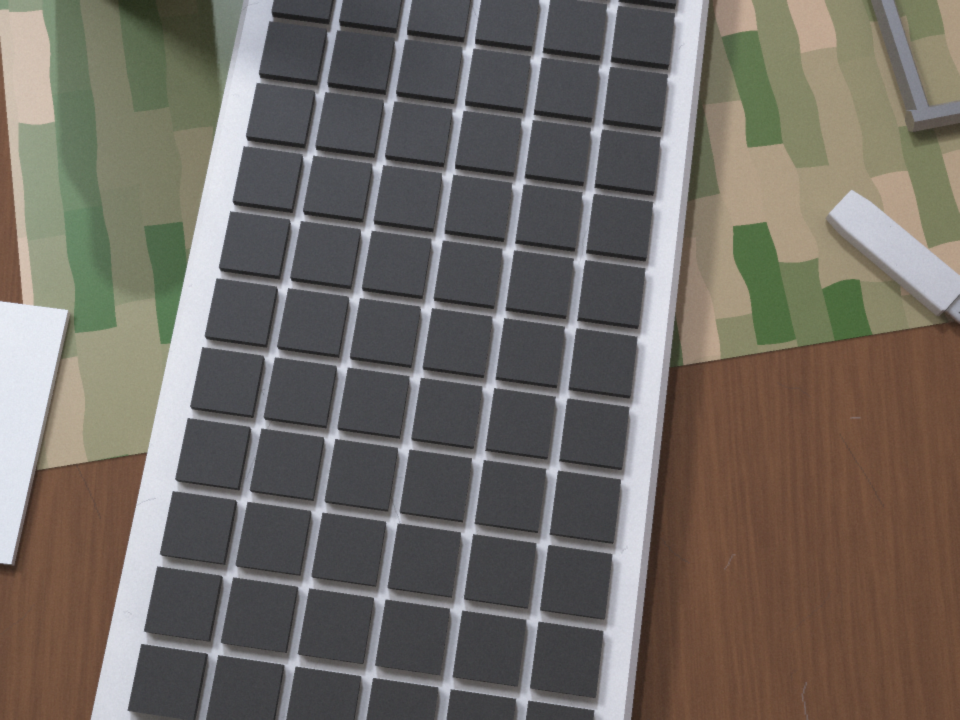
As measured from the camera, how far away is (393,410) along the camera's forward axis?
0.36 meters

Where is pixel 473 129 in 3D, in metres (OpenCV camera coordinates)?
(-0.002, -0.062, 0.378)

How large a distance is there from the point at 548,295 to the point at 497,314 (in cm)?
1.4

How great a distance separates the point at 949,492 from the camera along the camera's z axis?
1.214 feet

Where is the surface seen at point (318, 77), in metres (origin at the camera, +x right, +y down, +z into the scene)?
(-0.044, -0.078, 0.384)

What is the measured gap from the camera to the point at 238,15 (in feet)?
1.33

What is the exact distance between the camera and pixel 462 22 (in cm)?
38.7

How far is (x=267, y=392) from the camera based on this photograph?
360 mm

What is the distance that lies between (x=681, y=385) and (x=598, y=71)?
0.292 feet

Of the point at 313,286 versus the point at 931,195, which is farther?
the point at 931,195

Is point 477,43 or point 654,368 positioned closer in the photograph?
point 654,368

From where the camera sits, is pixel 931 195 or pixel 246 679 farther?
pixel 931 195

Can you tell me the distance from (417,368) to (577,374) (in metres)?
0.04

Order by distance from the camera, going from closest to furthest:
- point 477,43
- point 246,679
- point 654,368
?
1. point 246,679
2. point 654,368
3. point 477,43

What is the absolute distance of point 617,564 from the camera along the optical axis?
1.146 feet

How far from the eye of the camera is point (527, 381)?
0.36 meters

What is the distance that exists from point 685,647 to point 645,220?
0.11m

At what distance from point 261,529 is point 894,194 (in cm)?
19.8

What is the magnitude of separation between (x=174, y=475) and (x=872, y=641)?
0.18 m

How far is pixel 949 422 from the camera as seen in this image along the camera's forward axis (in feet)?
1.23

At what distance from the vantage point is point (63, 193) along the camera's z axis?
0.39 m

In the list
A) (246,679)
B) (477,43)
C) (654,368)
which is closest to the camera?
(246,679)

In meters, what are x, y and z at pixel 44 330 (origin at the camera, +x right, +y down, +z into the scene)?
(-0.117, -0.008, 0.376)
